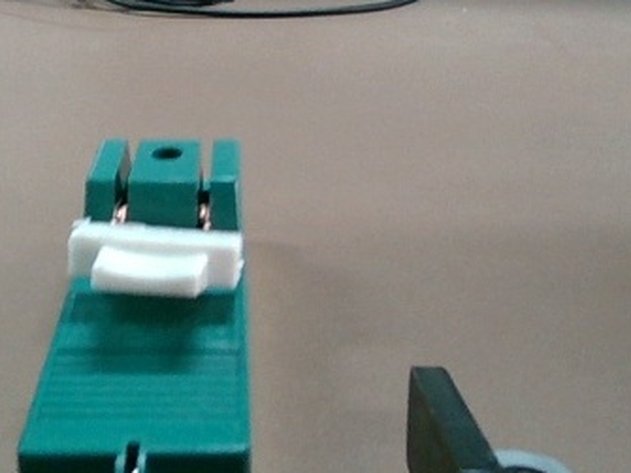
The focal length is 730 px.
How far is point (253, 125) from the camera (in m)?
0.35
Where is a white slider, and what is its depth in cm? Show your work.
Location: (138, 259)
Edge pixels: (68, 253), (242, 267)
Apparent span = √((242 - 68)² + (267 - 253)²) = 175 px
Physical span ≈ 4.0 cm
Distance from the camera = focal length · physical span / apparent span = 730 · 4.0 / 175 = 16.7 cm
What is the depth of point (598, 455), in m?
0.17
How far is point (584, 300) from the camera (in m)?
0.23
